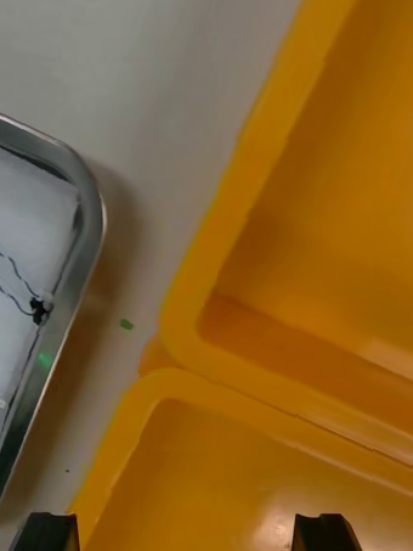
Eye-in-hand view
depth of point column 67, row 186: 0.248 m
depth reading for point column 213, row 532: 0.307 m
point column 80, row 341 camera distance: 0.277 m
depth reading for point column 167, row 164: 0.252 m
